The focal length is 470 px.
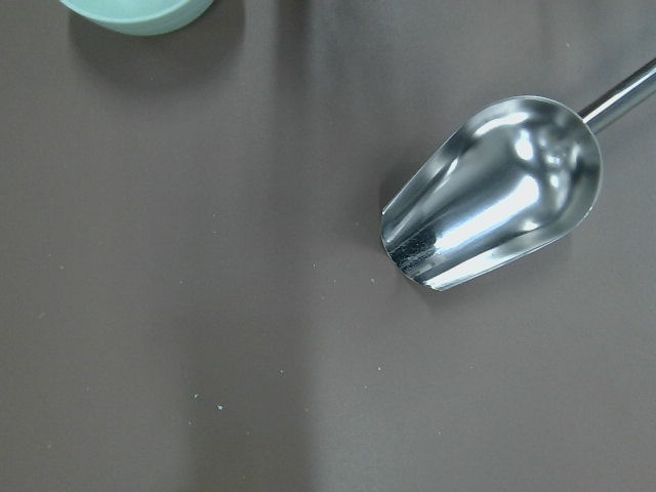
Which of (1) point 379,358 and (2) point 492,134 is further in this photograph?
(1) point 379,358

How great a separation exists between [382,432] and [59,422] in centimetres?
23.5

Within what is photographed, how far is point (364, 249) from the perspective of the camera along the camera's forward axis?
34.5cm

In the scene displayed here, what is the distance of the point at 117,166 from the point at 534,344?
13.06 inches

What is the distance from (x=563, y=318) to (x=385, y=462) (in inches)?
6.40

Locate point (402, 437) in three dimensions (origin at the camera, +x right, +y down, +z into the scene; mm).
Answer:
(52, 137, 336)

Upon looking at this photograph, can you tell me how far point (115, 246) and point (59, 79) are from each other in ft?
0.447

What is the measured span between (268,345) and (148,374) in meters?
0.090

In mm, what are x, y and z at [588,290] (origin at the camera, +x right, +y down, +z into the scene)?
(185, 33, 338)

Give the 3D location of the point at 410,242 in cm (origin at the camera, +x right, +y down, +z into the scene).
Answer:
(5.7, -0.1, 33.0)

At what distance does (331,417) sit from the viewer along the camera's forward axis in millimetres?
339

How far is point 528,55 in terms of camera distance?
1.146 ft

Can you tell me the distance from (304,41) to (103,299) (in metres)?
0.244

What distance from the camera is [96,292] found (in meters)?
0.350

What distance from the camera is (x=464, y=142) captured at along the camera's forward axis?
31.9cm

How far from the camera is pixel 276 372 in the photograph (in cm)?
34.2

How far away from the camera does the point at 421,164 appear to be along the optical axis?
0.348 m

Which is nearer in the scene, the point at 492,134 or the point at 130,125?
the point at 492,134

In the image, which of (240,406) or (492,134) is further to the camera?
(240,406)

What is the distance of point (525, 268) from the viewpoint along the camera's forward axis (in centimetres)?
34.0

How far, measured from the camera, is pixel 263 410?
0.341 m
